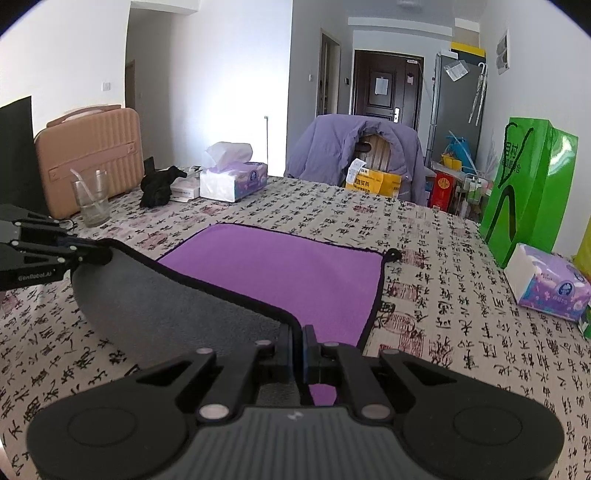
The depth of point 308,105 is 296.5 centimetres.
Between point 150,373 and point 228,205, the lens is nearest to point 150,373.
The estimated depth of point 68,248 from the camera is 19.4 centimetres.
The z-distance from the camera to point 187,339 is 17.0 centimetres.
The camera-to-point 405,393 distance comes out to 6.3 centimetres.
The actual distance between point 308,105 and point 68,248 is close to 341.4 centimetres.
